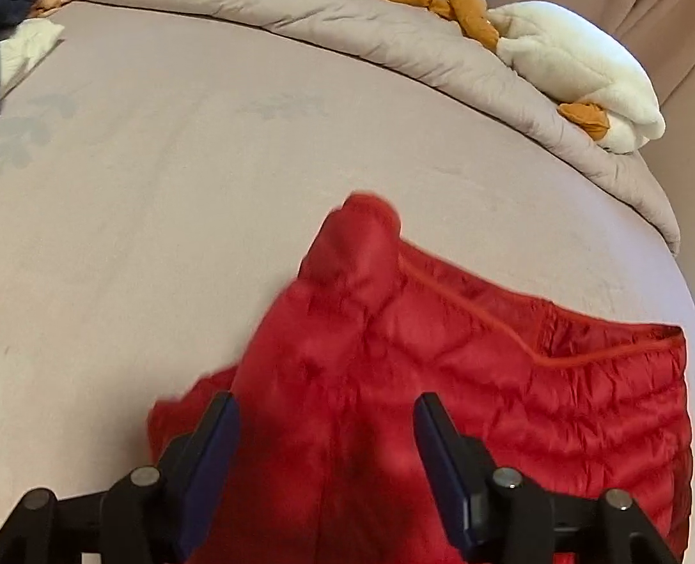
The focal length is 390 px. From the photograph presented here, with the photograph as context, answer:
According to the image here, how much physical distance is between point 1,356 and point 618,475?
407mm

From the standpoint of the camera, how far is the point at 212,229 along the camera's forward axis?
28.6 centimetres

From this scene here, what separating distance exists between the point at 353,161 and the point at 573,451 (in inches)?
13.00

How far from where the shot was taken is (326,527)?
0.122 metres

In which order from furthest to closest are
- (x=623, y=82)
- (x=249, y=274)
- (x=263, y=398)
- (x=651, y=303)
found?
(x=623, y=82), (x=651, y=303), (x=249, y=274), (x=263, y=398)

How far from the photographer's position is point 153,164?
29.9 centimetres

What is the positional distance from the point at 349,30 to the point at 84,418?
1.974ft

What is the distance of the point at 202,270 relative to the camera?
0.264 metres

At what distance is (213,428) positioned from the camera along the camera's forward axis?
8.8cm

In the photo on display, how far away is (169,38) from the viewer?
426mm

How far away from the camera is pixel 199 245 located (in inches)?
10.80

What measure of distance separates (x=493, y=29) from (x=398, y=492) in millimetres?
859

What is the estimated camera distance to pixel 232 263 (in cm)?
27.7

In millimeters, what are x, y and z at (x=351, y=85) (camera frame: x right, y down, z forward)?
(8, -270, 494)

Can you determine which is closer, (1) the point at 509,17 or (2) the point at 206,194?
(2) the point at 206,194

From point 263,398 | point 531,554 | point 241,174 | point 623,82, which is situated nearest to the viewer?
point 531,554

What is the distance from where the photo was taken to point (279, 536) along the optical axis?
0.107m

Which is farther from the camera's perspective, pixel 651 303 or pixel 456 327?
pixel 651 303

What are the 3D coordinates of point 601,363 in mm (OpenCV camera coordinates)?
(194, 59, 249)

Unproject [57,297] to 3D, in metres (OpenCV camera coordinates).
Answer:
(-0.192, 0.008, 0.210)

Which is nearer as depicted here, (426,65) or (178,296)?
(178,296)

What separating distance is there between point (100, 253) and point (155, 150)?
0.393 ft

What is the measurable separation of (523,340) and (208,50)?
499 millimetres
